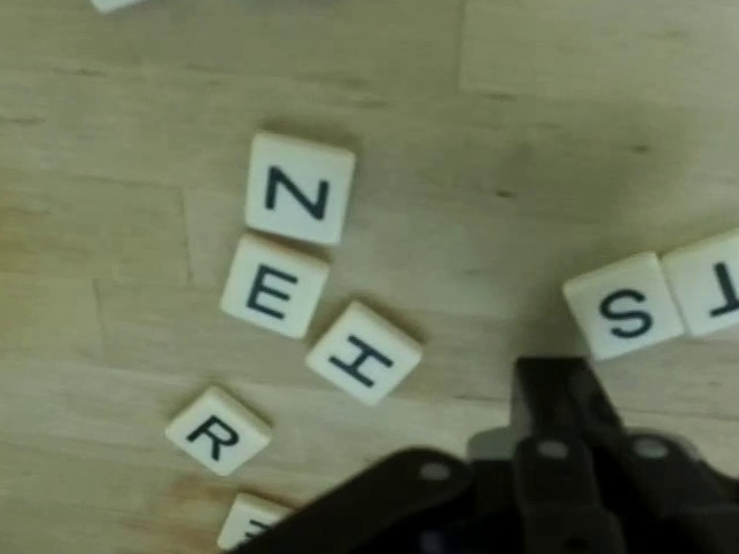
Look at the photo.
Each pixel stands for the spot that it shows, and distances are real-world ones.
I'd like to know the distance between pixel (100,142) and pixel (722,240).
roughly 4.6 in
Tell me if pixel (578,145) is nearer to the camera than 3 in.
no
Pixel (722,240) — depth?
roughly 6.0 in
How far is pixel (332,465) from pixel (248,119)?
roughly 3.4 in
